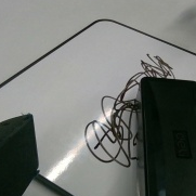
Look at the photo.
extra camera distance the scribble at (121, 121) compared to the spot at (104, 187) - 4 cm.
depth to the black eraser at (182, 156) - 13 cm.
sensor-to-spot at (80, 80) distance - 22 cm.
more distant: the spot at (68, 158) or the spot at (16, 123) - The spot at (68, 158).
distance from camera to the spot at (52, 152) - 17 cm.
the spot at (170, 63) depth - 25 cm.
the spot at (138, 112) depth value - 18 cm.
